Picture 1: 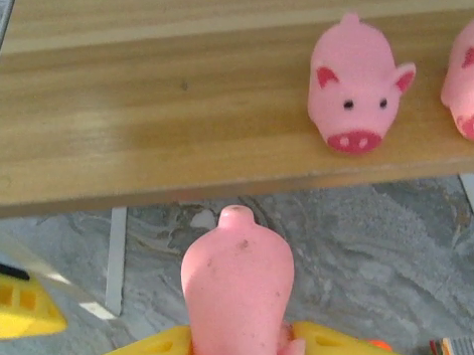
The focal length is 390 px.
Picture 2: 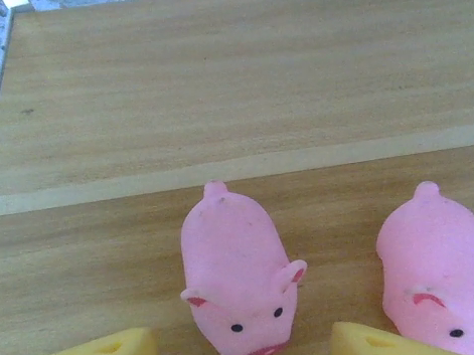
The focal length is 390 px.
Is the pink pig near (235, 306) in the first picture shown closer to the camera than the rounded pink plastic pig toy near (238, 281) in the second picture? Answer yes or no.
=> Yes.
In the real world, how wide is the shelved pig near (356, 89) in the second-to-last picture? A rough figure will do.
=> ~3 cm.
